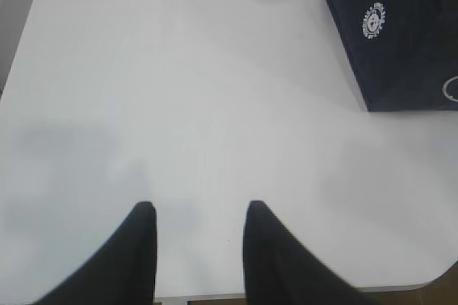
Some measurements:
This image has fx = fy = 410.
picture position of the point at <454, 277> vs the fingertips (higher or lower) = lower
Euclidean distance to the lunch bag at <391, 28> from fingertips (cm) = 34
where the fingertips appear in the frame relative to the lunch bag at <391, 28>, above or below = below
